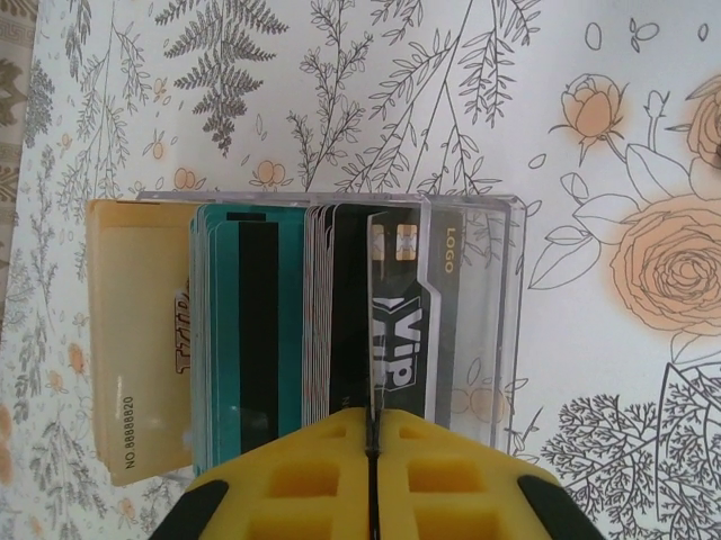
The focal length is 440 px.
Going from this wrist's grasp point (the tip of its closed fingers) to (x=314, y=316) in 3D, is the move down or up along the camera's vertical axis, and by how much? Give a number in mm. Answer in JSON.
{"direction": "up", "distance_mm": 21}

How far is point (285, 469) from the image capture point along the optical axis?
2.74 inches

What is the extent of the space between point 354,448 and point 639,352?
0.106m

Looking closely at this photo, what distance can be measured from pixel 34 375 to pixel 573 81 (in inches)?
15.81

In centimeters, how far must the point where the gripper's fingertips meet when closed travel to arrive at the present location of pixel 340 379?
3.2

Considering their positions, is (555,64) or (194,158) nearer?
(555,64)

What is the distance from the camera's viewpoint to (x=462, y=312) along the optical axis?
0.495 ft

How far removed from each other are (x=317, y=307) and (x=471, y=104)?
91mm

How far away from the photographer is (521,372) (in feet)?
0.501

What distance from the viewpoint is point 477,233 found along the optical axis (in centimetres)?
15.2

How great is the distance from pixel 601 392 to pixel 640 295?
0.034 meters

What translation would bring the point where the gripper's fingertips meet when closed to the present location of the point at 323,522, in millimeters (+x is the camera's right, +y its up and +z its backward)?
(-7, 2, 37)

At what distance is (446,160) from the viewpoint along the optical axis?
0.524 ft

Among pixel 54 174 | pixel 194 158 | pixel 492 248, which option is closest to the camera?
pixel 492 248

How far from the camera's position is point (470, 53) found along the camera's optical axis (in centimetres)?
15.2

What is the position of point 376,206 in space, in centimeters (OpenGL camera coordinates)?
(0.4, 1.8, -12.4)

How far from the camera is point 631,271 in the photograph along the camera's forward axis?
0.134 metres

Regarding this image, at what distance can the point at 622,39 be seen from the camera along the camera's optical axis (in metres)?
0.130

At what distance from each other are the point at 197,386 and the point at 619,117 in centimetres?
15.3

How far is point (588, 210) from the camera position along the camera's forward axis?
0.454 feet

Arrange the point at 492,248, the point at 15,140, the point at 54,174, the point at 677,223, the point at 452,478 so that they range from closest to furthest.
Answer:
the point at 452,478
the point at 677,223
the point at 492,248
the point at 54,174
the point at 15,140

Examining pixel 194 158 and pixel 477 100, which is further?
pixel 194 158

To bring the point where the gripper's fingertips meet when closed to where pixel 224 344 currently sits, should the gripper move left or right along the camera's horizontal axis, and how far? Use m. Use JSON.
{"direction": "left", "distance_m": 0.044}

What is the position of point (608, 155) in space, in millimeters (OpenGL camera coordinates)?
(75, 35, -134)

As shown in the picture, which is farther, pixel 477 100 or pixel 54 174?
pixel 54 174

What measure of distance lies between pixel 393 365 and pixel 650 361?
79mm

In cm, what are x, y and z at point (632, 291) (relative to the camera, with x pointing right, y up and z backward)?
(8.3, -0.7, -13.4)
